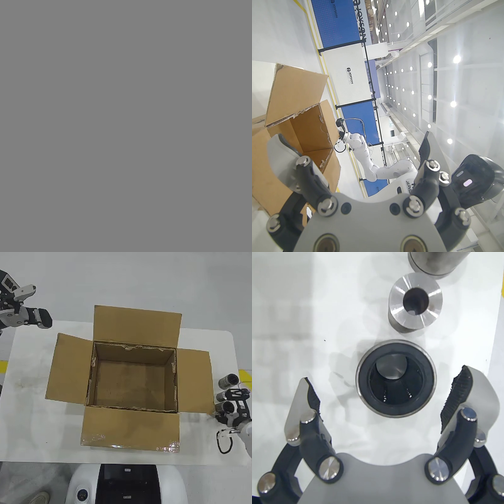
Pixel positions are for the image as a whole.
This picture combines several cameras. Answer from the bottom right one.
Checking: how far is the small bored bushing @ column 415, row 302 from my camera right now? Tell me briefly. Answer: The small bored bushing @ column 415, row 302 is at a depth of 109 millimetres.
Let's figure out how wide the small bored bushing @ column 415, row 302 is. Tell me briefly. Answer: The physical width of the small bored bushing @ column 415, row 302 comes out to 38 millimetres.
